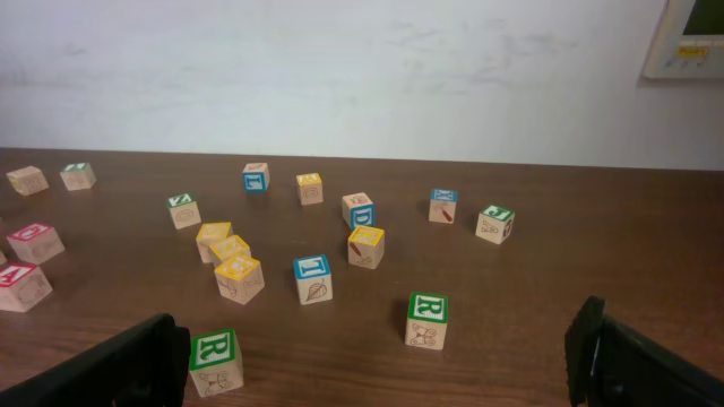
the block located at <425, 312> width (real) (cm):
3.0
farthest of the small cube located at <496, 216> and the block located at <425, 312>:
small cube
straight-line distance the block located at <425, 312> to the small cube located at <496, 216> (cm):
17.8
